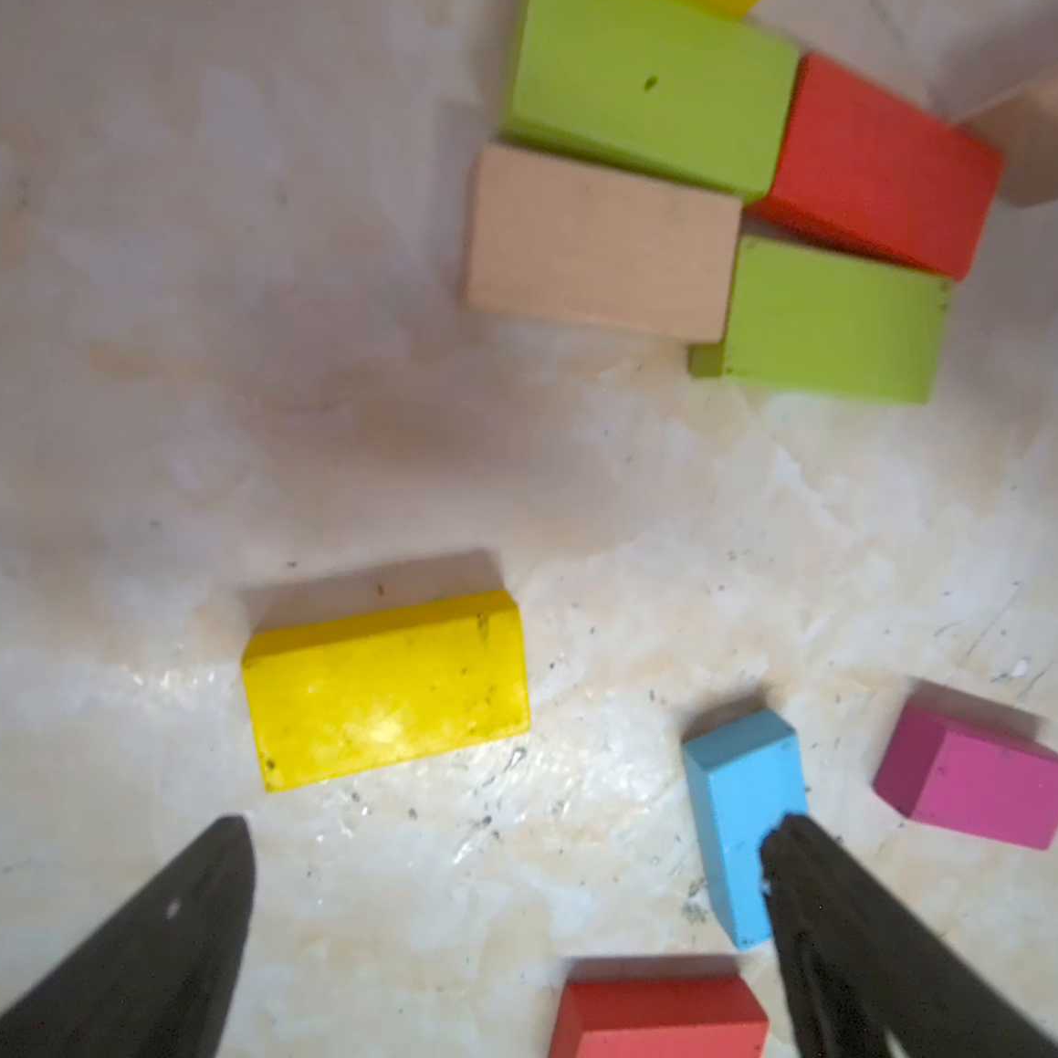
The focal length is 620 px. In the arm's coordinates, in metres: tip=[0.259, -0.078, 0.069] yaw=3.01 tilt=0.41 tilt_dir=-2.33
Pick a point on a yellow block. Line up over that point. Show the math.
Yellow block: pixel (392, 686)
Going straight down, the gripper lands at: (457, 713)
Gap right in the picture ≈ -0.014 m
Gap up in the picture ≈ 0.008 m
Picture right, in the arm's axes = (cos(yaw), sin(yaw)) = (cos(3.01), sin(3.01)) = (-0.991, 0.131)
Picture up, in the arm's axes = (-sin(yaw), cos(yaw)) = (-0.131, -0.991)
Move = gap right × picture right + gap up × picture up = -0.014 × (-0.991, 0.131) + 0.008 × (-0.131, -0.991) = (0.013, -0.010) m
Target = tip + move = (0.259, -0.078) + (0.013, -0.010) = (0.272, -0.088) m
Length of the move = √(0.013² + (-0.010)²) = 0.016 m
Lined up already (within 0.02 m)? 0.016 < 0.02, so yes
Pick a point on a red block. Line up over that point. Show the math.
Red block: pixel (885, 184)
Going straight down, the gripper lands at: (457, 713)
Gap right in the picture ≈ 0.101 m
Gap up in the picture ≈ 0.112 m
Picture right, in the arm's axes = (cos(yaw), sin(yaw)) = (cos(3.01), sin(3.01)) = (-0.991, 0.131)
Picture up, in the arm's axes = (-sin(yaw), cos(yaw)) = (-0.131, -0.991)
Move = gap right × picture right + gap up × picture up = 0.101 × (-0.991, 0.131) + 0.112 × (-0.131, -0.991) = (-0.115, -0.098) m
Target = tip + move = (0.259, -0.078) + (-0.115, -0.098) = (0.144, -0.176) m
Length of the move = √((-0.115)² + (-0.098)²) = 0.151 m
Lined up already (within 0.02 m)? 0.151 ≥ 0.02, so no
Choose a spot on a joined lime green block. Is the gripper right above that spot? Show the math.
Joined lime green block: pixel (654, 86)
Going straight down, the gripper lands at: (457, 713)
Gap right in the picture ≈ 0.042 m
Gap up in the picture ≈ 0.126 m
Picture right, in the arm's axes = (cos(yaw), sin(yaw)) = (cos(3.01), sin(3.01)) = (-0.991, 0.131)
Picture up, in the arm's axes = (-sin(yaw), cos(yaw)) = (-0.131, -0.991)
Move = gap right × picture right + gap up × picture up = 0.042 × (-0.991, 0.131) + 0.126 × (-0.131, -0.991) = (-0.058, -0.119) m
Target = tip + move = (0.259, -0.078) + (-0.058, -0.119) = (0.201, -0.197) m
Length of the move = √((-0.058)² + (-0.119)²) = 0.132 m
Lined up (within 0.02 m)? 0.132 ≥ 0.02, so no
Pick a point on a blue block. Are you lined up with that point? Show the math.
Blue block: pixel (745, 763)
Going straight down, the gripper lands at: (457, 713)
Gap right in the picture ≈ 0.078 m
Gap up in the picture ≈ -0.023 m
Picture right, in the arm's axes = (cos(yaw), sin(yaw)) = (cos(3.01), sin(3.01)) = (-0.991, 0.131)
Picture up, in the arm's axes = (-sin(yaw), cos(yaw)) = (-0.131, -0.991)
Move = gap right × picture right + gap up × picture up = 0.078 × (-0.991, 0.131) + (-0.023) × (-0.131, -0.991) = (-0.074, 0.033) m
Target = tip + move = (0.259, -0.078) + (-0.074, 0.033) = (0.185, -0.045) m
Length of the move = √((-0.074)² + 0.033²) = 0.081 m
Lined up (within 0.02 m)? 0.081 ≥ 0.02, so no
